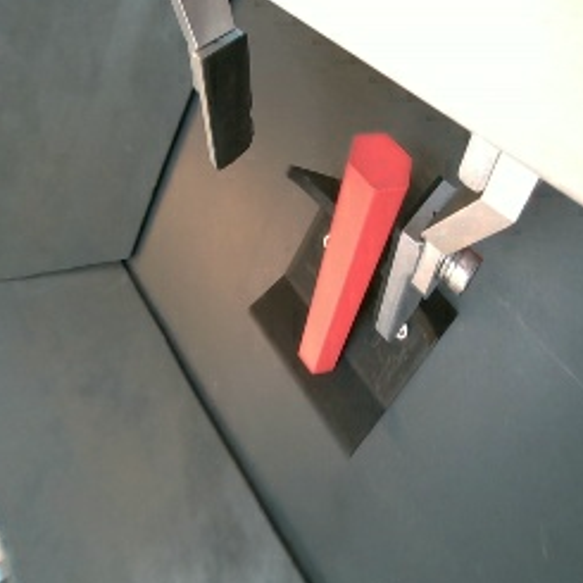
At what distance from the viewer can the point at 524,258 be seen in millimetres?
239

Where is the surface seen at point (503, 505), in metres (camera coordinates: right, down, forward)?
(0.146, 0.111, 0.256)

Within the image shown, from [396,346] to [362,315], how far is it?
3.1 cm

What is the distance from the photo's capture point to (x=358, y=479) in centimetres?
31.2

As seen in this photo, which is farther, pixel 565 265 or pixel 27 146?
pixel 27 146

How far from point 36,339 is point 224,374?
8.77 inches

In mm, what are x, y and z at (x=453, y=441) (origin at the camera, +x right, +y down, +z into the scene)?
(118, 82, 270)

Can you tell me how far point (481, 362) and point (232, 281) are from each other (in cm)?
22.4

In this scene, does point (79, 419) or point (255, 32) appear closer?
point (255, 32)

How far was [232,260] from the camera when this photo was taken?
1.198ft

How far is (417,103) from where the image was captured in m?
0.266

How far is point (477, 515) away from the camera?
0.870ft

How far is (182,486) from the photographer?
0.361 metres

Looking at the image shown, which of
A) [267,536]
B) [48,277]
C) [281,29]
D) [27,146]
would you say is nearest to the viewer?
[281,29]

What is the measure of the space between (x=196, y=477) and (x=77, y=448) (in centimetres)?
12.5

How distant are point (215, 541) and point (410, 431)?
0.198m

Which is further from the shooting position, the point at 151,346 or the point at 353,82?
the point at 151,346

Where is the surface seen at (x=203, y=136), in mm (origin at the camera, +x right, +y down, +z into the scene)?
(-89, -117, 372)

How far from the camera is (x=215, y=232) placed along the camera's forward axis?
37.3cm

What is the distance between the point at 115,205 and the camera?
410mm

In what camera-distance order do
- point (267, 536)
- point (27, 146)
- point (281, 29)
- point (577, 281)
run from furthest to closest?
1. point (27, 146)
2. point (267, 536)
3. point (281, 29)
4. point (577, 281)

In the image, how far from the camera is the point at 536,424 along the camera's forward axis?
0.796ft

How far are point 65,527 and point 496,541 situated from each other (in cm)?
37.1
